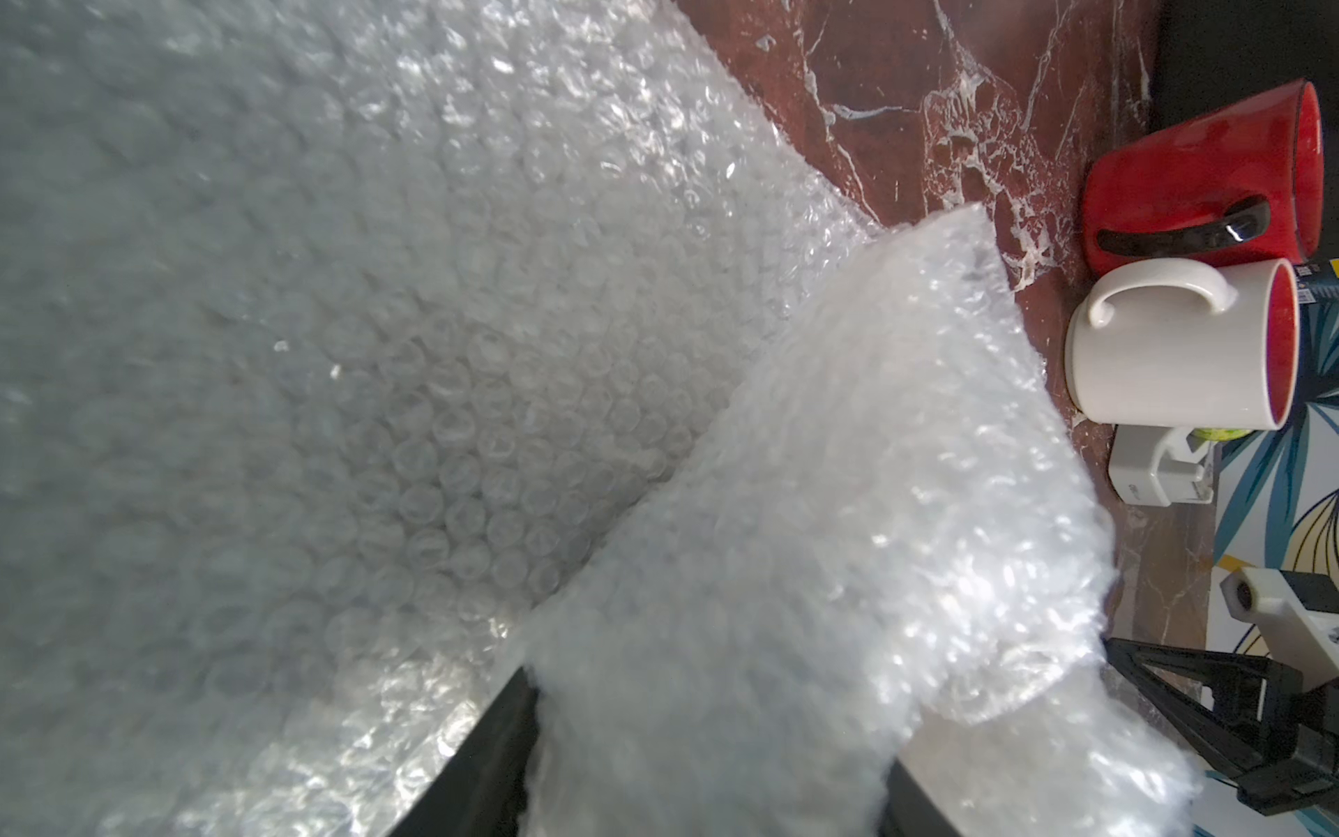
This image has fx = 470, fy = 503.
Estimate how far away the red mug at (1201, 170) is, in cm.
26.9
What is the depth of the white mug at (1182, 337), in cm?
25.9
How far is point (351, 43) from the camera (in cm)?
9.2
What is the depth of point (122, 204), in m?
0.08
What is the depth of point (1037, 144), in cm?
27.4
